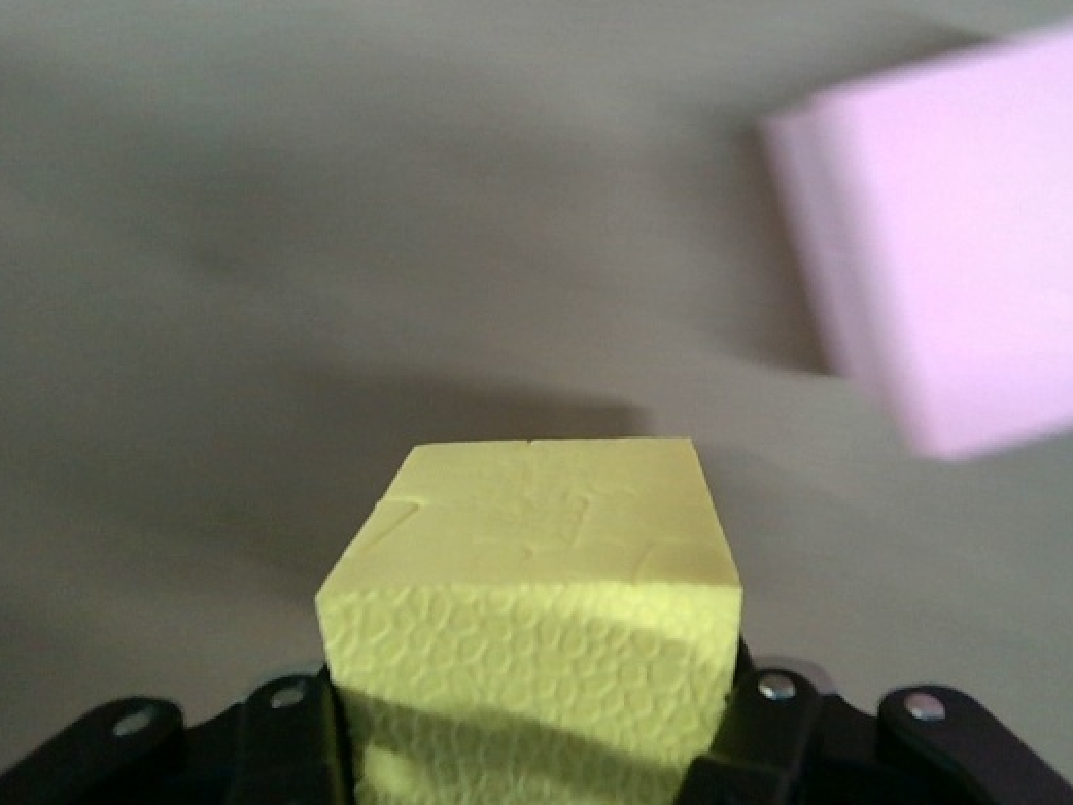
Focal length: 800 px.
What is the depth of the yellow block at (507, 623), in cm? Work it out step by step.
True size ≈ 5.8 cm
Opposite edges: (320, 623), (738, 623)
Size in pixels = 738 - 320 = 418 px
Distance = focal length × true size / size in pixels = 800 × 5.8 / 418 = 11.1 cm
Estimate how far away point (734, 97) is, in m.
0.180
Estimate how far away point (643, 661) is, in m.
0.111
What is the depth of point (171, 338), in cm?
19.6
